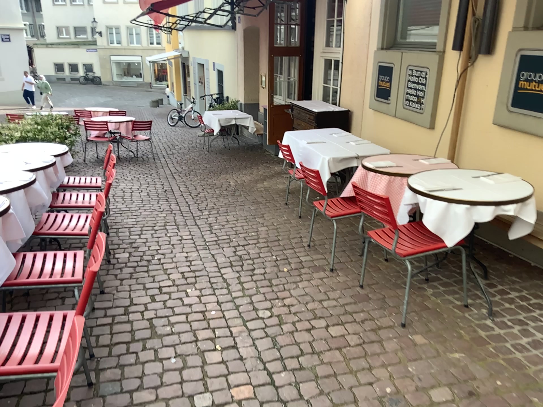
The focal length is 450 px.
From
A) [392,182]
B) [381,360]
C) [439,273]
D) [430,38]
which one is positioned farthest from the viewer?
[430,38]

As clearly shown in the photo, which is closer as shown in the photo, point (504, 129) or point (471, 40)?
point (504, 129)

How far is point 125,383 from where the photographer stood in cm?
210

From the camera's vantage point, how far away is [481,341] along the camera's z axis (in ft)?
7.90

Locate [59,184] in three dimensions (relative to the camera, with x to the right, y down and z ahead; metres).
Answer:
(-1.83, -0.17, 3.99)

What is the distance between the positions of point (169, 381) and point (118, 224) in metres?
2.56

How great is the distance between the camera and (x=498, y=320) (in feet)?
8.55

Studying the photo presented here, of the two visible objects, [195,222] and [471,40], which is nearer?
[471,40]

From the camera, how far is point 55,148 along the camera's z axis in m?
4.14

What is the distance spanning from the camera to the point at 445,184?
2.75m

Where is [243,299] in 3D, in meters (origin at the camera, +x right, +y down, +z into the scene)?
(-0.15, 0.62, 2.96)

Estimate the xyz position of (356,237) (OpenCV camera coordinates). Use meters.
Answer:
(0.80, 0.30, 4.02)

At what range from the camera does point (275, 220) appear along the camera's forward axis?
4.56m

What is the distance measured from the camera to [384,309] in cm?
277

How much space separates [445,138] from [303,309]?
2.45 meters

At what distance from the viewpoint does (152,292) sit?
3.03 metres

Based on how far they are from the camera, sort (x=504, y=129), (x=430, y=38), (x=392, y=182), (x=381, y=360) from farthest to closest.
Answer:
1. (x=430, y=38)
2. (x=504, y=129)
3. (x=392, y=182)
4. (x=381, y=360)

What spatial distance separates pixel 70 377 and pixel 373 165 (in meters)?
2.81

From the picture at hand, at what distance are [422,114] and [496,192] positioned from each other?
7.64 ft

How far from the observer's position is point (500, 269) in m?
3.28

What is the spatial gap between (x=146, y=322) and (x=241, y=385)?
2.67 feet

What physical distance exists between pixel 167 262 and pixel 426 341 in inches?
79.1

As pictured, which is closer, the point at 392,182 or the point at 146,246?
the point at 392,182
